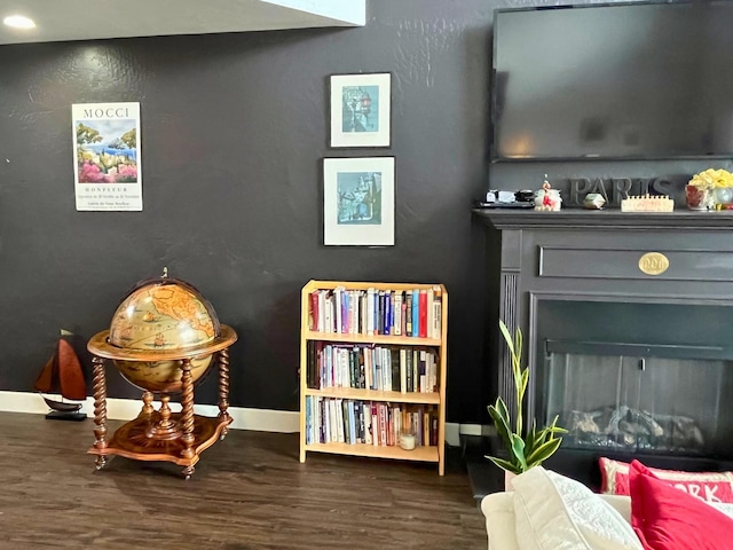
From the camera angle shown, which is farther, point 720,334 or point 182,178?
point 182,178

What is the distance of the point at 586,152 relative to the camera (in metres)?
2.76

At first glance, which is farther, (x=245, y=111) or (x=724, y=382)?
(x=245, y=111)

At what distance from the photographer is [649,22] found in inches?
104

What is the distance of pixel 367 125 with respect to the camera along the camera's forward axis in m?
3.03

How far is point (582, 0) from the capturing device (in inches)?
110

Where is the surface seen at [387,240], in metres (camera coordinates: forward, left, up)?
(3.08, -0.11, 0.19)

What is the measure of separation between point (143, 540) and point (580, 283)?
205cm

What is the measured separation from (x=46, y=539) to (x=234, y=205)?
178 cm

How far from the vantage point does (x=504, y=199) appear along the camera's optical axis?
108 inches

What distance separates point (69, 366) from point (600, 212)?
297 centimetres

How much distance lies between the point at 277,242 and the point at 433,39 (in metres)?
1.34

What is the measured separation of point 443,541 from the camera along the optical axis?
2289 mm

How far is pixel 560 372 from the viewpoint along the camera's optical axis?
266cm

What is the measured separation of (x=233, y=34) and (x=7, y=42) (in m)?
1.34

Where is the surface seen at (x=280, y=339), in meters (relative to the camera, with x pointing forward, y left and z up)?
(3.25, 0.49, -0.37)

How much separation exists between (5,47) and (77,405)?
2.12m

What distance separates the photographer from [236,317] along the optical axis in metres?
3.28

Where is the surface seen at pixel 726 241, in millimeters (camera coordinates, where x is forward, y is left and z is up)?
(2289, -1432, 134)

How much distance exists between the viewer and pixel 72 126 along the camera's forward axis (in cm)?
330

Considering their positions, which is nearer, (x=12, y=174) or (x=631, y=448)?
(x=631, y=448)
